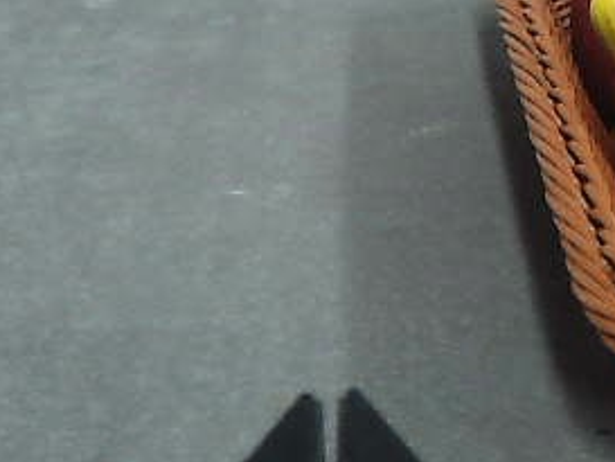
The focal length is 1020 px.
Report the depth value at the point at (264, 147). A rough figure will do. ~40 centimetres
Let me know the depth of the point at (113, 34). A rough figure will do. ~49 centimetres
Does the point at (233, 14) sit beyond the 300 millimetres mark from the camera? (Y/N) Y
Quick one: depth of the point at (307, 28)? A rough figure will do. ~49 centimetres
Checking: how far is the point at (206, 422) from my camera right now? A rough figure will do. ~28 centimetres
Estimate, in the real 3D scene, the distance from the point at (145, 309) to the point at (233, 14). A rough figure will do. ~22 centimetres
